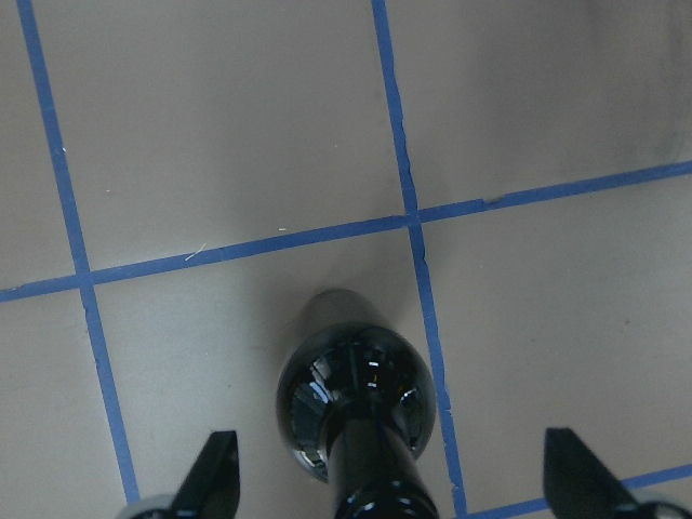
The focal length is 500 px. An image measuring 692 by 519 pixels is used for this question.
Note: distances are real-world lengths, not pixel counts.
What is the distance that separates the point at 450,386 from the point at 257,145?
230 millimetres

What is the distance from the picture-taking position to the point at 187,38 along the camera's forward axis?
13.81 inches

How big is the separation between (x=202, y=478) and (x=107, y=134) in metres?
0.304

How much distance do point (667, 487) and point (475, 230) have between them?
0.262 metres

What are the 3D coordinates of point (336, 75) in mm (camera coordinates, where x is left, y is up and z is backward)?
(10, 132, -359)

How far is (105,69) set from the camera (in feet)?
1.144

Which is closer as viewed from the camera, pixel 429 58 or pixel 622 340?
pixel 429 58

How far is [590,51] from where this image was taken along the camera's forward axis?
14.59 inches

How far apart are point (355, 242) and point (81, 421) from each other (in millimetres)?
239

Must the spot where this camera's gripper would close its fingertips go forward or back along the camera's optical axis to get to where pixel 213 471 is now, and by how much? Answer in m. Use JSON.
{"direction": "back", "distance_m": 0.038}

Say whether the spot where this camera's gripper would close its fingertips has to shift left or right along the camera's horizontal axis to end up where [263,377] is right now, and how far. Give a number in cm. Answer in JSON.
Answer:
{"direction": "left", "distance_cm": 7.7}

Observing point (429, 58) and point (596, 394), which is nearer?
point (429, 58)

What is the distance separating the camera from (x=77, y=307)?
35.9cm

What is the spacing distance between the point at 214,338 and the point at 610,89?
1.142 ft

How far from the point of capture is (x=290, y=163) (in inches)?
14.23

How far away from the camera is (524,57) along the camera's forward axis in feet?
1.206

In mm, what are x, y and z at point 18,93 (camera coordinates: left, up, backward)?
(231, 115, -346)

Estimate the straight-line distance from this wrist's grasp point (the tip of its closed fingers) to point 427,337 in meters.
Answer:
0.221

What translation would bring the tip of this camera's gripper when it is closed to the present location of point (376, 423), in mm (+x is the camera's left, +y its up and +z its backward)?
(3, 0, -18)

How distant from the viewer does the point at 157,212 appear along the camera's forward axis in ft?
1.174

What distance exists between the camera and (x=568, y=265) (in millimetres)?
381

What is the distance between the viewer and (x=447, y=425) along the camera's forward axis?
38.3 cm

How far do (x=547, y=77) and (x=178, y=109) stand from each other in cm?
26.9

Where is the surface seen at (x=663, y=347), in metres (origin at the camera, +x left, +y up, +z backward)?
(-0.245, -0.070, -0.391)
